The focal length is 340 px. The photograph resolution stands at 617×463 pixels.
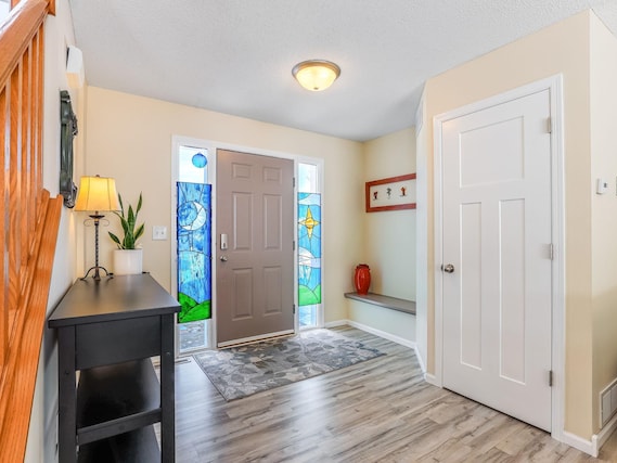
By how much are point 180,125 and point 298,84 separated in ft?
4.01

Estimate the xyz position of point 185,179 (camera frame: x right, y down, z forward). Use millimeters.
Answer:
(-1168, -495, 3244)

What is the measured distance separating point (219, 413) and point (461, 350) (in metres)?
1.70

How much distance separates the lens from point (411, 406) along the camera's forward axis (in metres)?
2.30

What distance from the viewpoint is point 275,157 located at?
3742 mm

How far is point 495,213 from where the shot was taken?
2186mm

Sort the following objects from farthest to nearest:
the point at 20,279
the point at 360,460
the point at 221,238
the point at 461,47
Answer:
1. the point at 221,238
2. the point at 461,47
3. the point at 360,460
4. the point at 20,279

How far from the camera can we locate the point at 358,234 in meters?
4.38

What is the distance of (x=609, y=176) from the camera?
6.52 ft

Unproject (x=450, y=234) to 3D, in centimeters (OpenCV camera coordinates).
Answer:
(102, 2, 246)

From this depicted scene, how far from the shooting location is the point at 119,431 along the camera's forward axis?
132 cm

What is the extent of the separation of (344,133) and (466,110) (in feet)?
6.12

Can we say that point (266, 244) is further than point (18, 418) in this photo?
Yes

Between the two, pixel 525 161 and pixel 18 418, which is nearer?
pixel 18 418

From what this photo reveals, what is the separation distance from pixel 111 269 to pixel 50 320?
1818mm

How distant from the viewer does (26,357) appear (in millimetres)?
832

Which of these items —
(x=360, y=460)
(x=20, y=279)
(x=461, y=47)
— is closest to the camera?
(x=20, y=279)

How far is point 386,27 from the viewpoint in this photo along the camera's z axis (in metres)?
1.98

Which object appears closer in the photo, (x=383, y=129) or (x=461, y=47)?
(x=461, y=47)

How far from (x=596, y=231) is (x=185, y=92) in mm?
3052

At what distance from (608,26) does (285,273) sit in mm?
3170

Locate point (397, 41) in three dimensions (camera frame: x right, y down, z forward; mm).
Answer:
(552, -1180, 2120)

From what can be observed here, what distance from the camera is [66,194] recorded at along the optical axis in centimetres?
173
